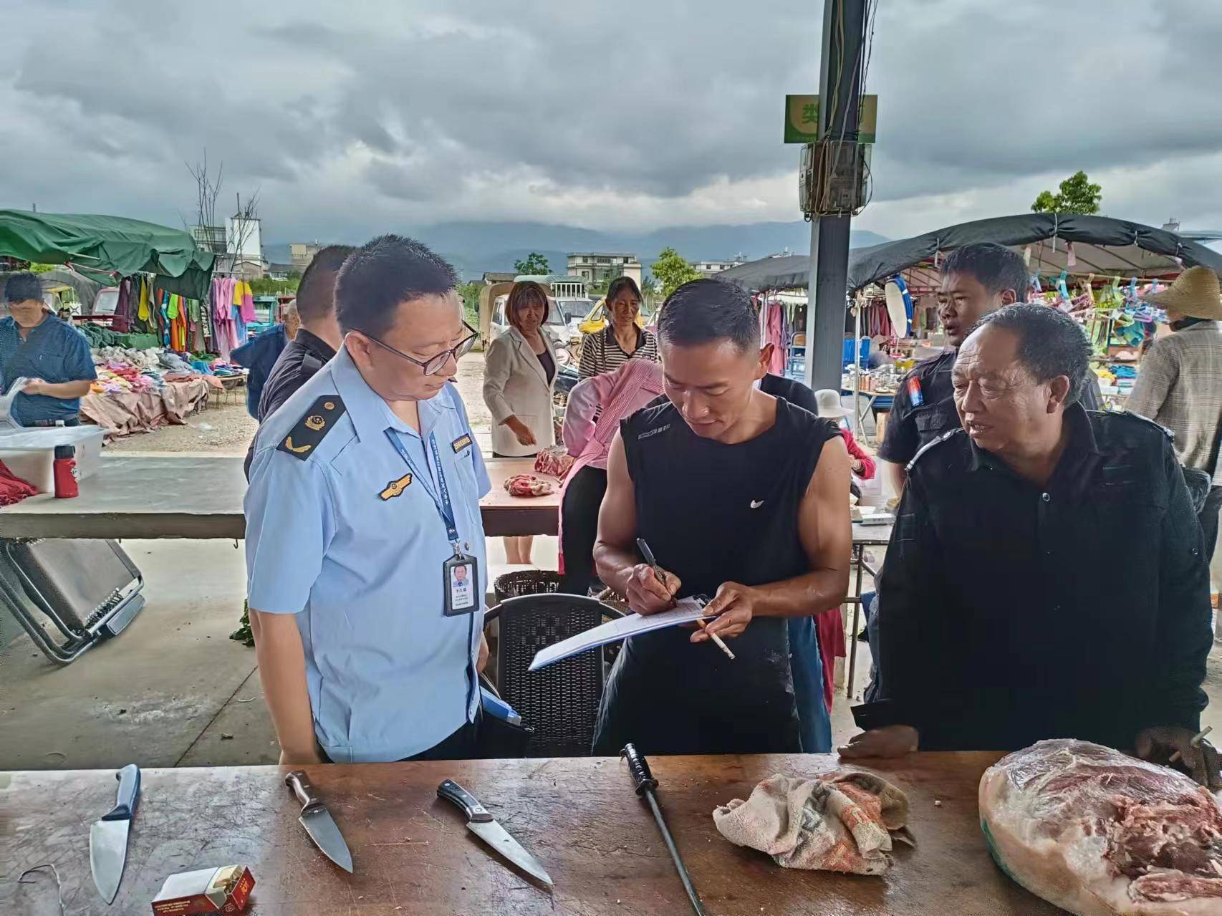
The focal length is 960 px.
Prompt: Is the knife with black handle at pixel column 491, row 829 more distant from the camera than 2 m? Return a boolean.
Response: false

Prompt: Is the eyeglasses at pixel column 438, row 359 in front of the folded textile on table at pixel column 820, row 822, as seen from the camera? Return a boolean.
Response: false

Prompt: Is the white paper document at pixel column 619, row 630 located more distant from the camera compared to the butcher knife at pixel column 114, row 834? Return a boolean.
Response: true

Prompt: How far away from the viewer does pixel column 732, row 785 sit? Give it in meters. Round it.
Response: 1.21 m

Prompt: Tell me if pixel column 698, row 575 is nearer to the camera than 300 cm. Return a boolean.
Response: true

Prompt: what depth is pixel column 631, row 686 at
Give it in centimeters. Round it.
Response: 149 cm

